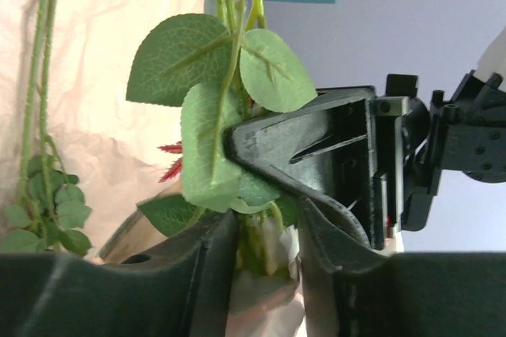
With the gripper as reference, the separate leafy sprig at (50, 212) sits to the left.
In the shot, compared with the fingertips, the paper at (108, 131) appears higher.
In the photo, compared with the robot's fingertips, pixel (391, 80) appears higher.
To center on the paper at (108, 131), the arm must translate left.
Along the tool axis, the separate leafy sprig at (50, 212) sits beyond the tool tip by 3.0 inches.
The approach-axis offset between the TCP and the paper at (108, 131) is 7.6 inches.
